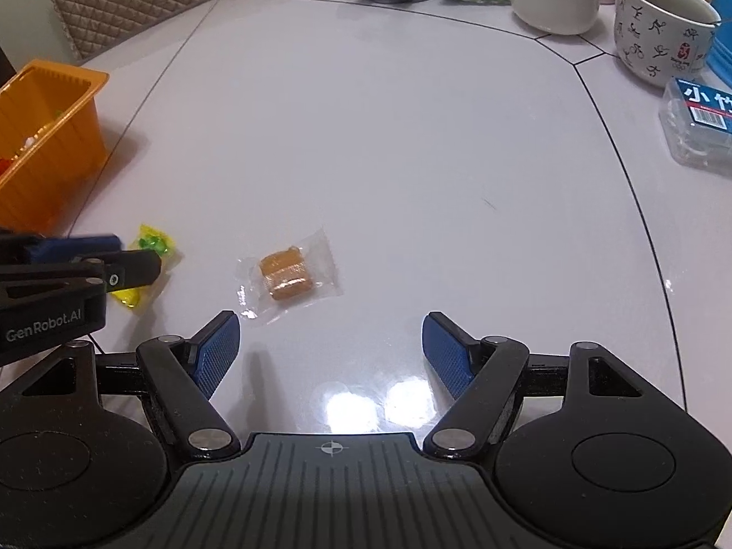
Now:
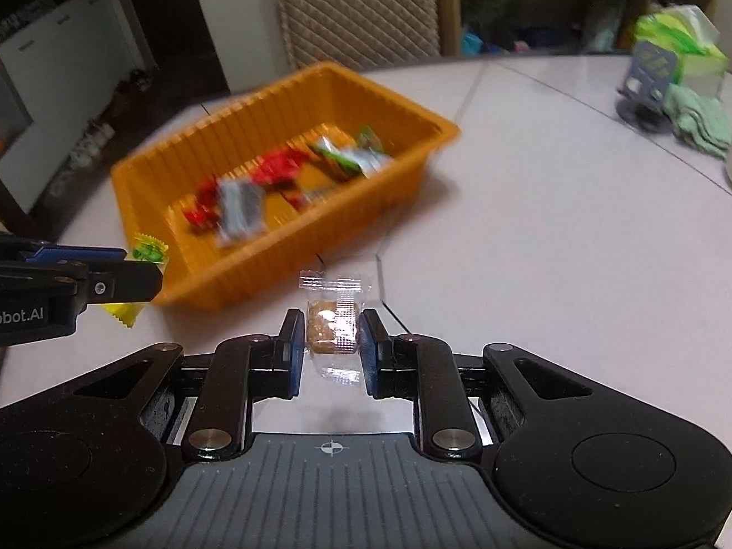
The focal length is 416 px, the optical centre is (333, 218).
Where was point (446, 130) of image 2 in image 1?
[94, 81]
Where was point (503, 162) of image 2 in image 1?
[203, 93]
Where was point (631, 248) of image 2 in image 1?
[359, 138]
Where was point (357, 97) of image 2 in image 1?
[50, 83]
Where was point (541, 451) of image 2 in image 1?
on the gripper
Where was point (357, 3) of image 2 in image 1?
out of view
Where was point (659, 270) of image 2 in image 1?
[407, 153]
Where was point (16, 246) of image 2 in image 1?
on the gripper
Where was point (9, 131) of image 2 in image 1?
out of view
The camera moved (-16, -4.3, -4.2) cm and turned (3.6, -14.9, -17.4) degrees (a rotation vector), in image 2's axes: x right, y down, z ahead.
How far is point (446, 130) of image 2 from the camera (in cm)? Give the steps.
Match in image 1: (94, 81)
Lens distortion: too large to triangulate
Depth by eye ≈ 32.8 cm
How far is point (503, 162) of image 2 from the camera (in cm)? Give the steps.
Match in image 1: (203, 93)
Lens distortion: too large to triangulate
Depth by eye ≈ 39.0 cm
